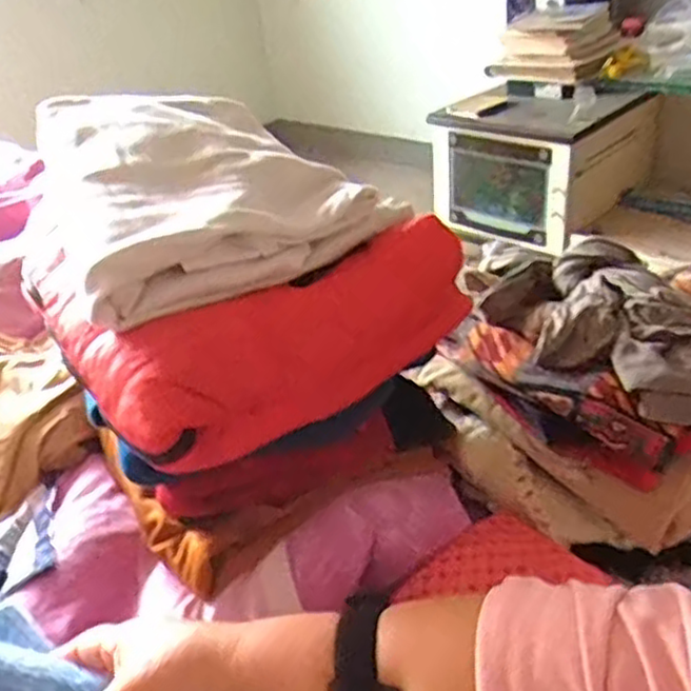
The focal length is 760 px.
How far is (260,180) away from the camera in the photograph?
0.477 meters

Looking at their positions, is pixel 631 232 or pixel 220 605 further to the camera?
pixel 631 232

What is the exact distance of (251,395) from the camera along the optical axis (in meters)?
0.427

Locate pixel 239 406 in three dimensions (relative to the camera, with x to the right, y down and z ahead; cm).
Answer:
(-5.9, 3.4, 42.7)

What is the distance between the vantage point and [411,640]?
13.19 inches

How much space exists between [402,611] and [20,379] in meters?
0.492

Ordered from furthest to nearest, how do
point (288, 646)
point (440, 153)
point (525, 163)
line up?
1. point (440, 153)
2. point (525, 163)
3. point (288, 646)

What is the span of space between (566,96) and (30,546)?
5.654 feet

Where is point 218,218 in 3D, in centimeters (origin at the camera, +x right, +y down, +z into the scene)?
(-7.2, -7.2, 43.0)

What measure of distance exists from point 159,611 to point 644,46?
165.7 cm

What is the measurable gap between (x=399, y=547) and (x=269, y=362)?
19.1cm

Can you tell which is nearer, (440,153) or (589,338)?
(589,338)

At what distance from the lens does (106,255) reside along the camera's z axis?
1.365ft

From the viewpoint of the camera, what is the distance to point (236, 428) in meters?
0.433

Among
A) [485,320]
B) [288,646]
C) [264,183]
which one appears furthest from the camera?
[485,320]

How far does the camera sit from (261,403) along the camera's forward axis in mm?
434

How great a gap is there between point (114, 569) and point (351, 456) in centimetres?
18.7

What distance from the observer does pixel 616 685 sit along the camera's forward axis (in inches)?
11.16

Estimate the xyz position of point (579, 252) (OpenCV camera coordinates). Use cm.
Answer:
(19.1, -7.6, 62.1)

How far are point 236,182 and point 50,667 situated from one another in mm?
295

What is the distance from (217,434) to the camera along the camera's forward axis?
0.428 meters

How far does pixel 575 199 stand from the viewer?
246.1 cm
